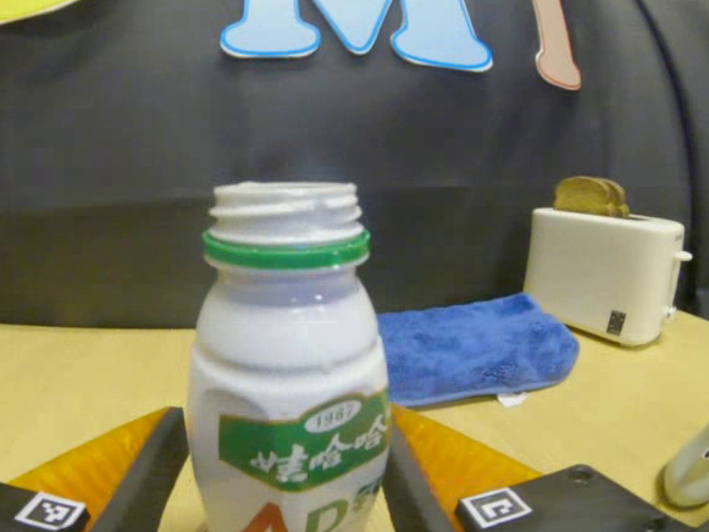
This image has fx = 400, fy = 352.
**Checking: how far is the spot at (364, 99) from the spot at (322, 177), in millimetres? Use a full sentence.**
A straight line from the spot at (364, 99) to the spot at (322, 177) would be 116 mm long.

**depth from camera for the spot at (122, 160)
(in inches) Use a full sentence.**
The spot at (122, 160) lies at roughly 13.6 in from the camera.

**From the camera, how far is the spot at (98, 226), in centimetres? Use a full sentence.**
In camera coordinates, the spot at (98, 226) has a depth of 35.8 cm.

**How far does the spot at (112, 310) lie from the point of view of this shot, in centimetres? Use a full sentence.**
Measured from the camera, the spot at (112, 310) is 39.6 cm away.

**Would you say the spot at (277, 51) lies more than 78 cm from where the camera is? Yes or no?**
No.

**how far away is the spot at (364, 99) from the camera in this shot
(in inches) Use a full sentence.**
The spot at (364, 99) is at a depth of 16.2 in.

